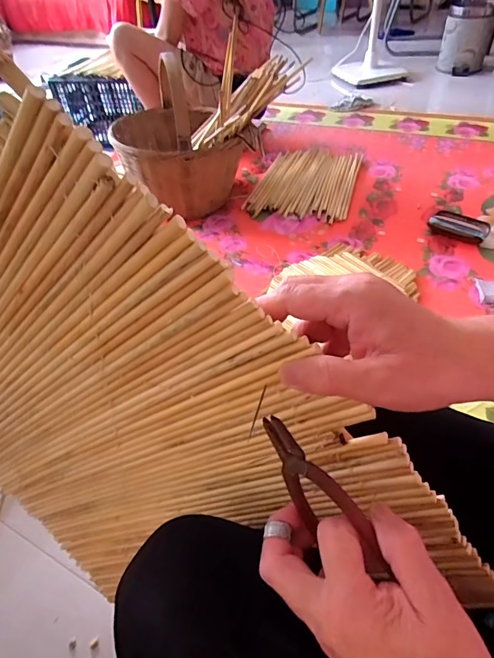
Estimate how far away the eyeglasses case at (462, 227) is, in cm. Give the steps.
Edge pixels: (429, 218), (488, 235)
True size ≈ 18.1 cm
Apparent size = √((488 - 429)² + (235 - 218)²) = 61 px
Focal length ≈ 420 px
Depth = focal length · true size / apparent size = 420 · 18.1 / 61 = 124.6 cm
